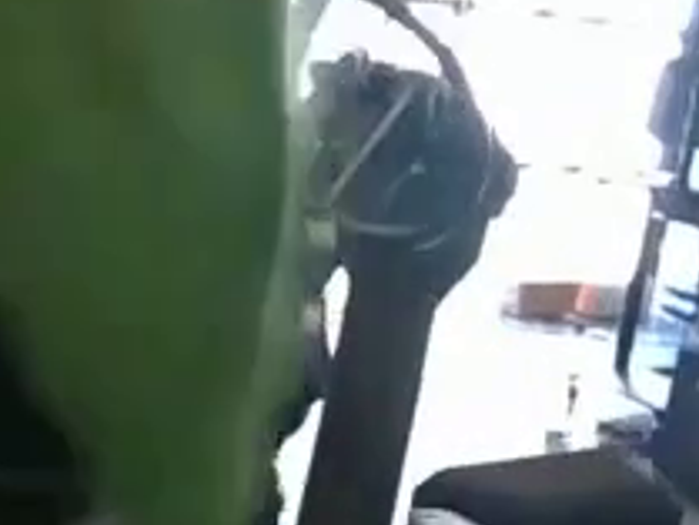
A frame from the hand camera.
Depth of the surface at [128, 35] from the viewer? 4.0in
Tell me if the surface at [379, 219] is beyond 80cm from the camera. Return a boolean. false
